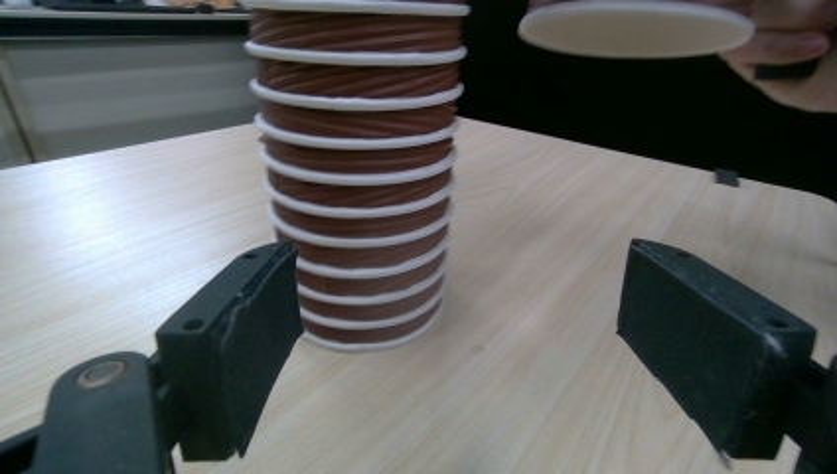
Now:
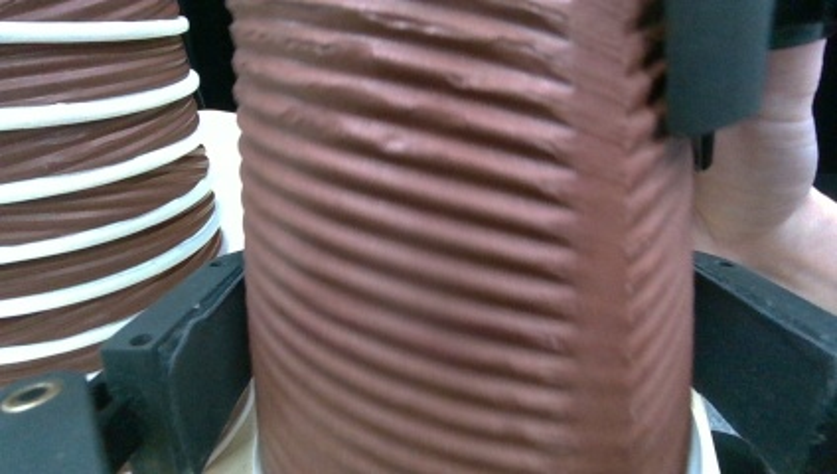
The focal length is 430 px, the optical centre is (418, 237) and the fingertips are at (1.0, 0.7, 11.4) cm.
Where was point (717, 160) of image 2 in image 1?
out of view
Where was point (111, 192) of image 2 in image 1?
[418, 114]
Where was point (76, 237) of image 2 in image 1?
[396, 140]
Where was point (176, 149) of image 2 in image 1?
[448, 94]
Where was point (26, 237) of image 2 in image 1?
[376, 135]
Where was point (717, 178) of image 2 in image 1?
out of view
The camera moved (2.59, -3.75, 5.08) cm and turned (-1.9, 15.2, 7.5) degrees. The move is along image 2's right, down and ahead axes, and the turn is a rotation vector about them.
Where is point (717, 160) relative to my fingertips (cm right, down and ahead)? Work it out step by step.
Same point in image 1: out of view, so can't triangulate
Depth by eye ≈ 13.7 cm
Right of the camera = (x - centre x) * depth / focal length = (717 - 418) * 13.7 / 430 = 9.5 cm
Down from the camera = (y - centre y) * depth / focal length = (160 - 237) * 13.7 / 430 = -2.5 cm
Offset = (right, down, depth) - fingertips = (9.5, -2.5, 13.7) - (1.0, 0.7, 11.4) = (8.5, -3.2, 2.3) cm
Between the fingers? no
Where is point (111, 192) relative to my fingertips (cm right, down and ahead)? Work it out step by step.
Same point in image 1: (418, 114)
Lens distortion: small
Without the rotation = (418, 114) rotated by (1.9, -15.2, -7.5) degrees = (283, 102)
Shift in x = 283 - 111 = 172 px
Pixels from centre = 283 - 418 = -135 px
Depth = (focal length * move right - pixels from centre * move ahead) / shift = (430 * 2.59 - (-135) * 5.08) / 172 = (1113.7 - (-685.8)) / 172 = 1799.5 / 172 = 10.5 cm
Right of the camera = (x - centre x) * depth / focal length = (111 - 418) * 10.5 / 430 = -7.5 cm
Down from the camera = (y - centre y) * depth / focal length = (192 - 237) * 10.5 / 430 = -1.1 cm
Offset = (right, down, depth) - fingertips = (-7.5, -1.1, 10.5) - (1.0, 0.7, 11.4) = (-8.5, -1.8, -0.9) cm
Between the fingers? no
